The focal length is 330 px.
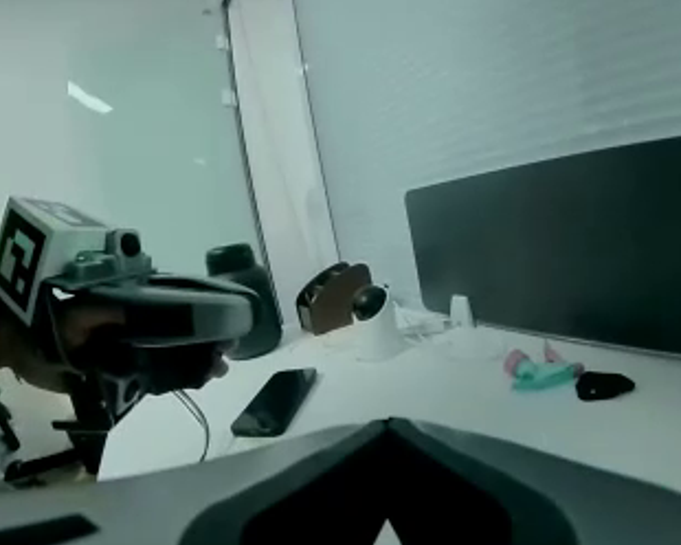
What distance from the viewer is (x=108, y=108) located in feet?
5.216

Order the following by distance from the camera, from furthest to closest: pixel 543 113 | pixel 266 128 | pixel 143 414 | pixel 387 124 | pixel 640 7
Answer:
pixel 266 128 → pixel 387 124 → pixel 143 414 → pixel 543 113 → pixel 640 7

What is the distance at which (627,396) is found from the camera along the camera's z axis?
0.844 feet

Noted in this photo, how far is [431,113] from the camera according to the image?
21.82 inches

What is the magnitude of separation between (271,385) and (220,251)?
28.6 centimetres

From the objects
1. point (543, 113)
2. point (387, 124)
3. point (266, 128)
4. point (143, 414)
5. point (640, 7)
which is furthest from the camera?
point (266, 128)

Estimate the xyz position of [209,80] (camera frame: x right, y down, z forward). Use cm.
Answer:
(-79.4, -111.5, 174.8)

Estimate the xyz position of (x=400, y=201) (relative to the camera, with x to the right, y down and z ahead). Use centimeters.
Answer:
(12.9, -15.5, 69.7)

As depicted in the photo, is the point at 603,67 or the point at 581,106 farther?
the point at 581,106

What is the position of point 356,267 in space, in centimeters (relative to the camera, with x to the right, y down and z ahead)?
(3.6, -1.2, 73.4)

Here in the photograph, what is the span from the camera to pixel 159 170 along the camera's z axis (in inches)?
68.44

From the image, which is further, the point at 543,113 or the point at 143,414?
the point at 143,414

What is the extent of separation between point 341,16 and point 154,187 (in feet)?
4.888

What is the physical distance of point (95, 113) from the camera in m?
1.568

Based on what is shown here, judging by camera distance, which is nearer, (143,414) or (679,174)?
(679,174)

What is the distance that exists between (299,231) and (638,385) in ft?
5.299

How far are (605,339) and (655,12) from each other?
0.408 m

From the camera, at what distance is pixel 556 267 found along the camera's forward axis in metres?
0.381

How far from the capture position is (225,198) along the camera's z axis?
1.876 metres

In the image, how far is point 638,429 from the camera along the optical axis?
0.213m

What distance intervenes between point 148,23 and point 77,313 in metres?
2.286

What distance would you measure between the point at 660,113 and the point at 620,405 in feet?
1.086

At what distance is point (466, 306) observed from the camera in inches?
21.27
